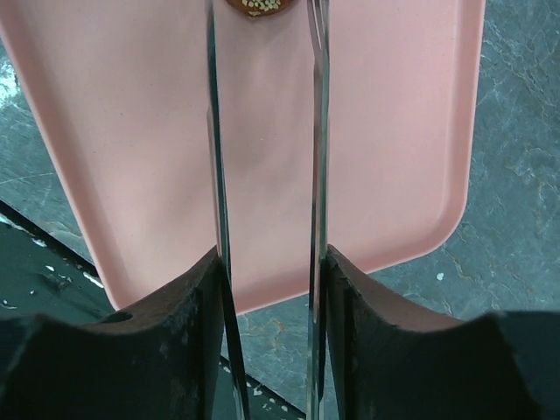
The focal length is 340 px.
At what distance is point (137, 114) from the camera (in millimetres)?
156

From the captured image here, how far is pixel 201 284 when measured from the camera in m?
0.099

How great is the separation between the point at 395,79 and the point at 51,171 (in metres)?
0.182

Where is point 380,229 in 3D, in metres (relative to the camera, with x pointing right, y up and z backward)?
(0.066, -0.012, -0.224)

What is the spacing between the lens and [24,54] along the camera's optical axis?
132 mm

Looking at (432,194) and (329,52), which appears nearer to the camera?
(329,52)

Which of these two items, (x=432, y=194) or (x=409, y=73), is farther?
(x=432, y=194)

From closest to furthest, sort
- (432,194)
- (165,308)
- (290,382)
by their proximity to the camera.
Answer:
1. (165,308)
2. (432,194)
3. (290,382)

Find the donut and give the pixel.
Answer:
(256, 8)

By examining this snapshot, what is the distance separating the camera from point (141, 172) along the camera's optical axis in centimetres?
16.6

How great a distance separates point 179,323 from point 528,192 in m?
0.286

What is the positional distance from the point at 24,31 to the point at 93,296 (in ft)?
0.411

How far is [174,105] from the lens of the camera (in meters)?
0.160

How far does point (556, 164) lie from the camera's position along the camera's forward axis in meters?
0.258

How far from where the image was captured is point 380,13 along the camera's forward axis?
0.573 ft

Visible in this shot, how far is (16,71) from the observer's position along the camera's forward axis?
12.8 centimetres

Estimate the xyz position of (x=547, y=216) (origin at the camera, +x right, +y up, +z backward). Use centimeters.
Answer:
(21.9, -0.4, -27.6)

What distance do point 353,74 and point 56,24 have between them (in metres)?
0.137
